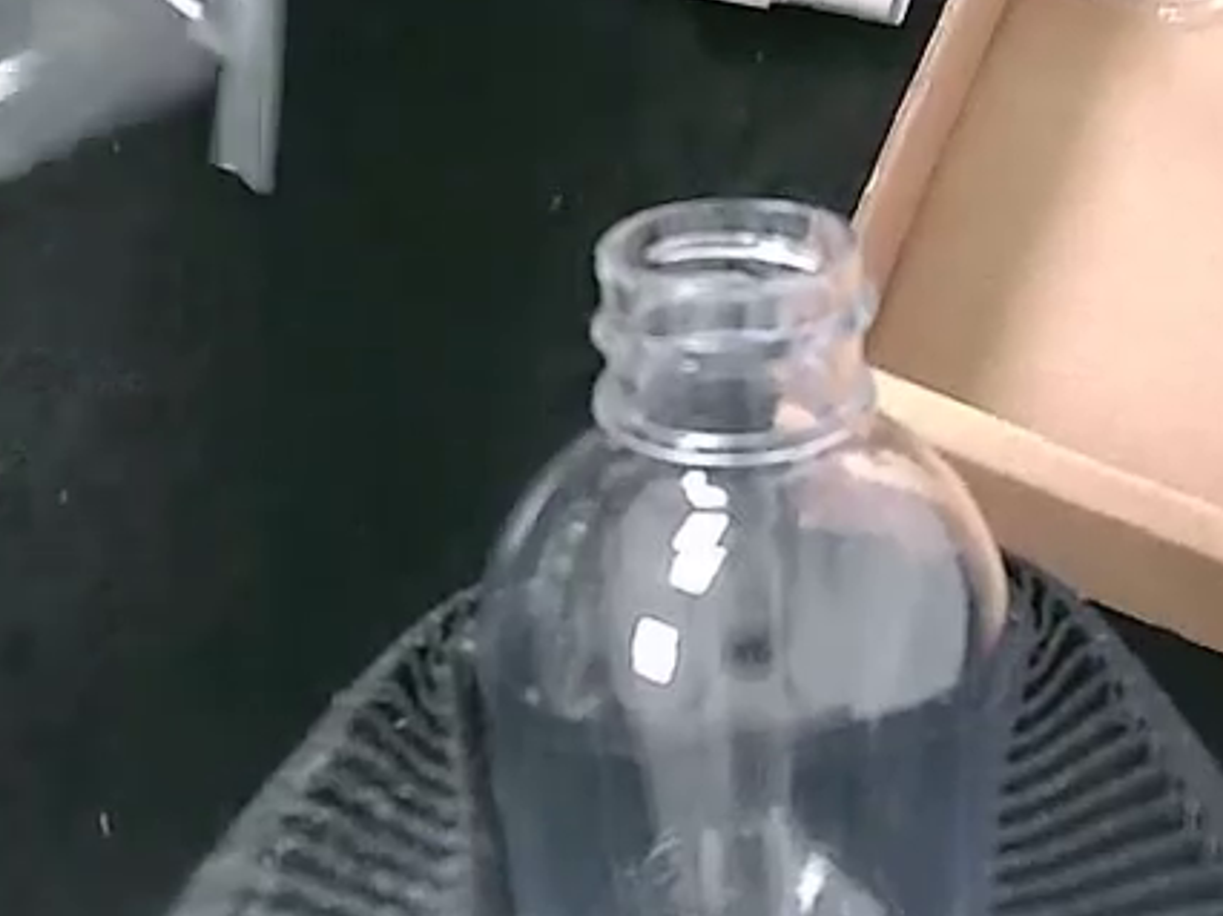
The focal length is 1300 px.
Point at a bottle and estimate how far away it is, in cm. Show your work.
Position in the image: (802, 681)
Edges: (478, 664), (994, 664)
Apparent size = 994 - 478 = 516 px
Actual size ≈ 4.3 cm
Distance from the camera = focal length * actual size / apparent size = 1300 * 4.3 / 516 = 10.8 cm
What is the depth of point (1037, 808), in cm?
9.9
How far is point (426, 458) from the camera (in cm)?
22.0
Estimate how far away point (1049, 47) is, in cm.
23.8
